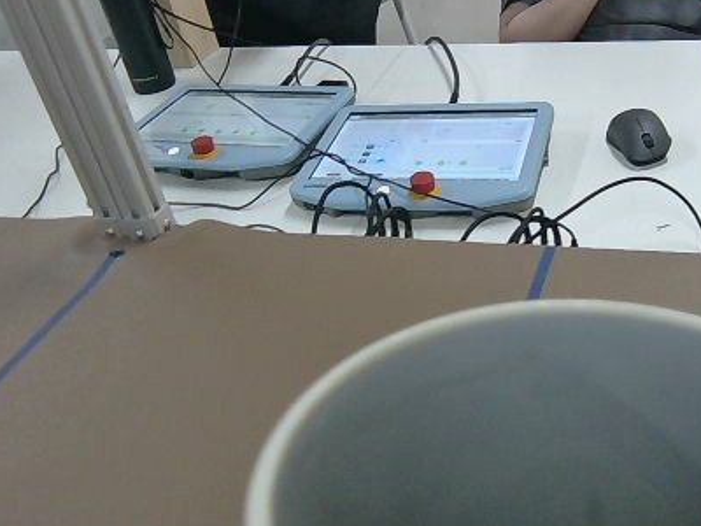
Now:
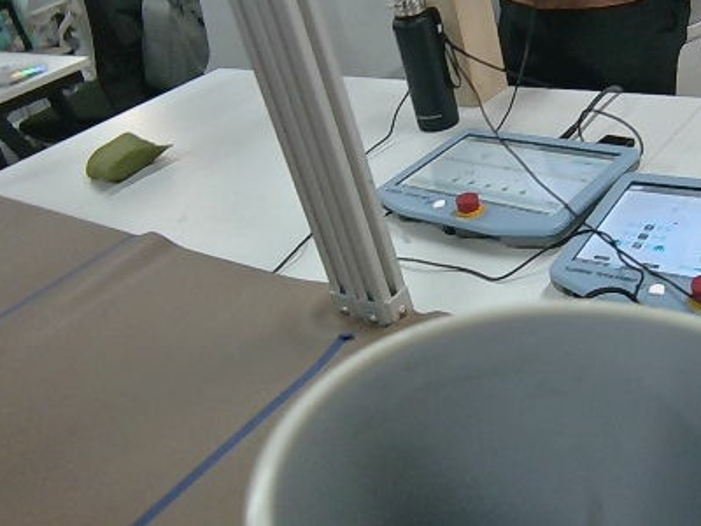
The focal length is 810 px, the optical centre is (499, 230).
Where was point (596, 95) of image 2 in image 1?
[307, 48]
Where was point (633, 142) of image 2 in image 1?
[347, 83]
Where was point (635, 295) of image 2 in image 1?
[365, 197]
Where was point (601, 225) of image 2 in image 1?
[330, 148]
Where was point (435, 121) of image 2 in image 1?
[151, 83]
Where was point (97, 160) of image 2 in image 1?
out of view
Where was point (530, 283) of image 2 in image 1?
[272, 206]
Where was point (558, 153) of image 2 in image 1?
[281, 98]
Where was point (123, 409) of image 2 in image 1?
out of view
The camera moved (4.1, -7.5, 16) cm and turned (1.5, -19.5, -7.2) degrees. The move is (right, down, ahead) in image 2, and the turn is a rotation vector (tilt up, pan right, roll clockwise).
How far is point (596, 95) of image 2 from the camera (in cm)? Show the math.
In image 1: (307, 48)
Lens distortion: small
Without the rotation = (307, 48) rotated by (-1.5, 19.5, 7.2) degrees = (609, 68)
Parallax in y = 68 - 95 = -27 px
Pixels from centre = 68 - 230 = -162 px
Depth = (focal length · move down - pixels from centre · move ahead) / parallax = (810 · (-7.5) - (-162) · 16) / (-27) = (-6075 - (-2592)) / (-27) = -3483 / (-27) = 129.0 cm
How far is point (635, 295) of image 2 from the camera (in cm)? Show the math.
In image 1: (365, 197)
Lens distortion: small
Without the rotation = (365, 197) rotated by (-1.5, 19.5, 7.2) degrees = (647, 219)
Parallax in y = 219 - 295 = -76 px
Pixels from centre = 219 - 230 = -11 px
Depth = (focal length · move down - pixels from centre · move ahead) / parallax = (810 · (-7.5) - (-11) · 16) / (-76) = (-6075 - (-176)) / (-76) = -5899 / (-76) = 77.6 cm
